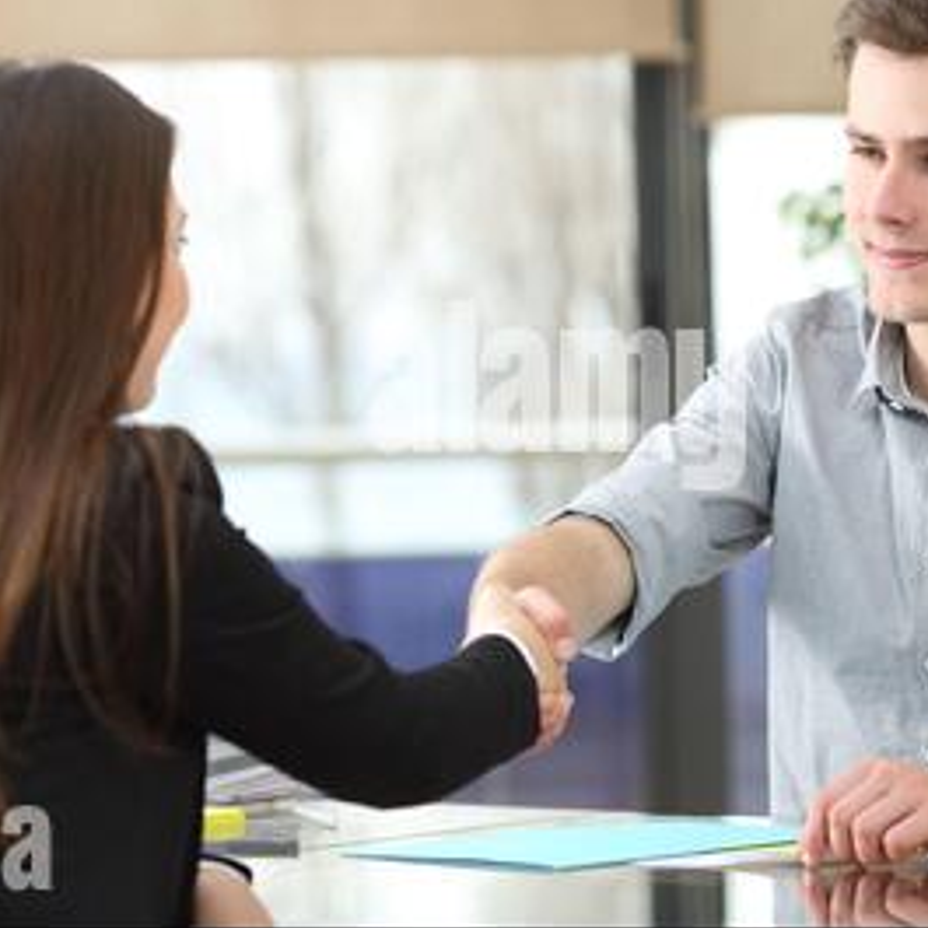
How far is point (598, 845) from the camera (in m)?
2.637
